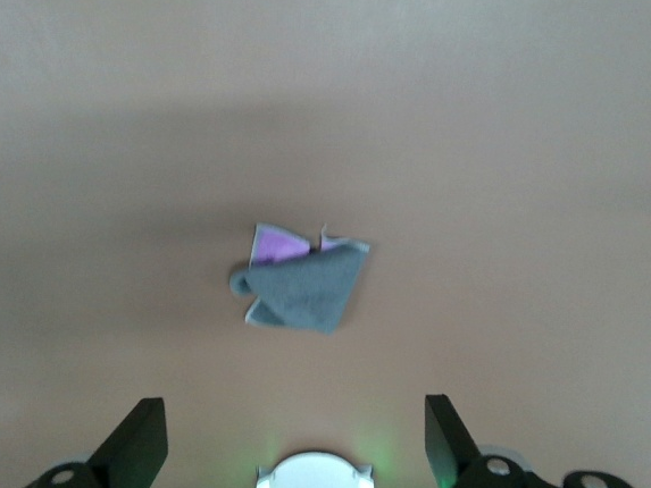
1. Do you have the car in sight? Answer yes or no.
No.
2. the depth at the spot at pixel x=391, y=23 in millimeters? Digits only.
450
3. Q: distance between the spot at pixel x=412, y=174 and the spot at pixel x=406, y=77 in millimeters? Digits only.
108
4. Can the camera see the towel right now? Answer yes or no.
Yes.
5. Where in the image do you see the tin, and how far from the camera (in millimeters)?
Tin not found.
